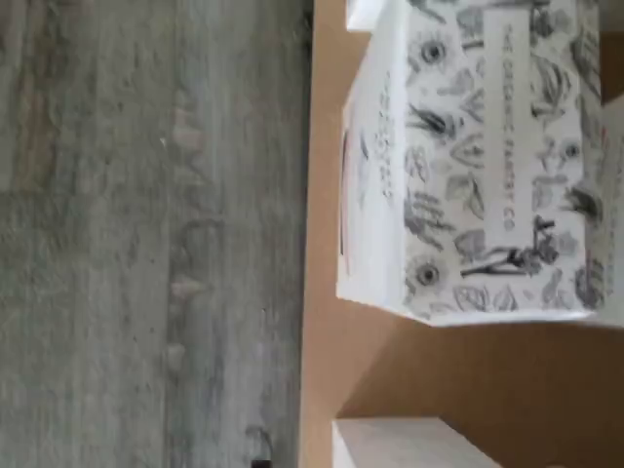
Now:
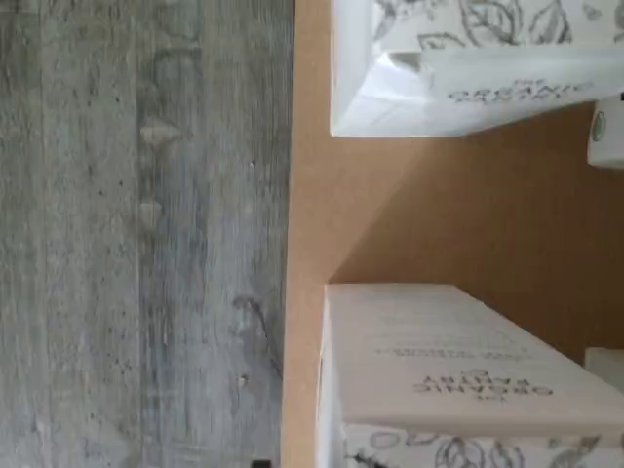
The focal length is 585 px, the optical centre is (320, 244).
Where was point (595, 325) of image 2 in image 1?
[551, 449]
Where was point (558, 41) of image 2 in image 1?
[510, 309]
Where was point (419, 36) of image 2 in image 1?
[430, 304]
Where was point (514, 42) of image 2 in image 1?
[485, 310]
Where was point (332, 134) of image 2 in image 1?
[338, 296]
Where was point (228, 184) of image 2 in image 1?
[243, 329]
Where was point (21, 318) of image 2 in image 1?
[58, 452]
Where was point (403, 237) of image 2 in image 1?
[395, 378]
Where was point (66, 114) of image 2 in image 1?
[109, 274]
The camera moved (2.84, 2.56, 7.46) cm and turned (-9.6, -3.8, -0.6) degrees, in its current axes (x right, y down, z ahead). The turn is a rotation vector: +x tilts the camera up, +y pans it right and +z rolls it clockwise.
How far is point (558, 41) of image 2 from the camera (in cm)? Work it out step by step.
In image 1: (510, 309)
Lens distortion: small
Without the rotation = (510, 309) rotated by (9.6, 3.8, 0.6) degrees = (553, 213)
Shift in y = 213 − 41 = 172 px
Pixels from centre = 213 − 244 = -31 px
Depth = (focal length × move down − pixels from centre × move ahead) ÷ shift = (585 × 2.56 − (-31) × 7.46) ÷ 172 = (1497.6 − (-231.26)) ÷ 172 = 1728.86 ÷ 172 = 10.1 cm
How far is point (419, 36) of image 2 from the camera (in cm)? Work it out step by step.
In image 1: (430, 304)
Lens distortion: small
Without the rotation = (430, 304) rotated by (9.6, 3.8, 0.6) degrees = (470, 207)
Shift in y = 207 − 36 = 171 px
Pixels from centre = 207 − 244 = -37 px
Depth = (focal length × move down − pixels from centre × move ahead) ÷ shift = (585 × 2.56 − (-37) × 7.46) ÷ 171 = (1497.6 − (-276.02)) ÷ 171 = 1773.62 ÷ 171 = 10.4 cm
